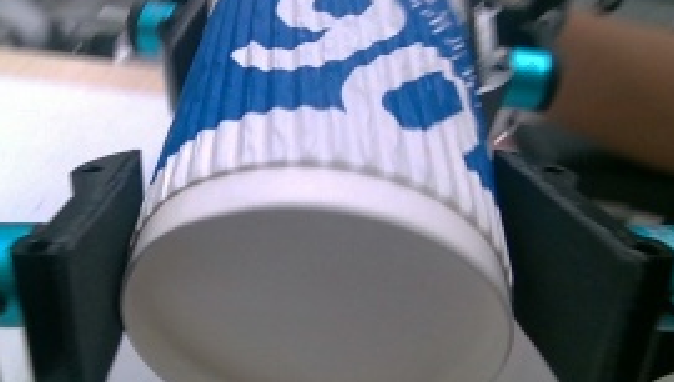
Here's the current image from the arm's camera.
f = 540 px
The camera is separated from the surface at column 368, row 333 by 0.086 m.
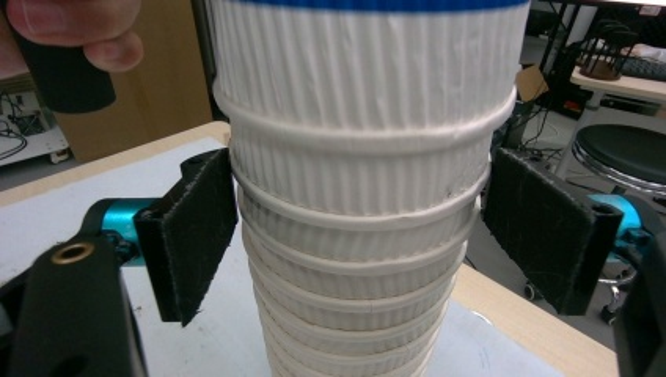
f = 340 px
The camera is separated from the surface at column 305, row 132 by 0.065 m.
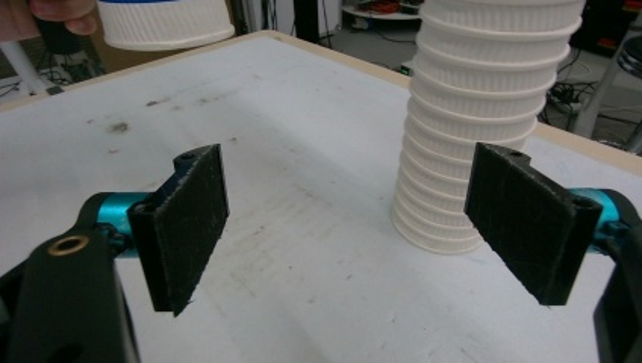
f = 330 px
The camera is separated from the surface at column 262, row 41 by 0.654 m.
